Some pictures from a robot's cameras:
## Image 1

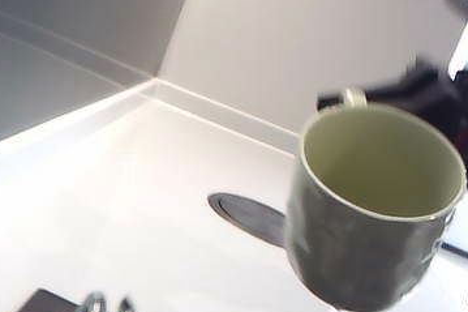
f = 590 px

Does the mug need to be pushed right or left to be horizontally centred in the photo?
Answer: left
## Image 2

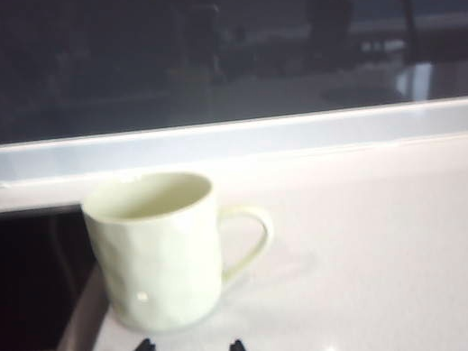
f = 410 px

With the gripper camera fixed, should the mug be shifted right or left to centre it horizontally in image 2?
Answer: right
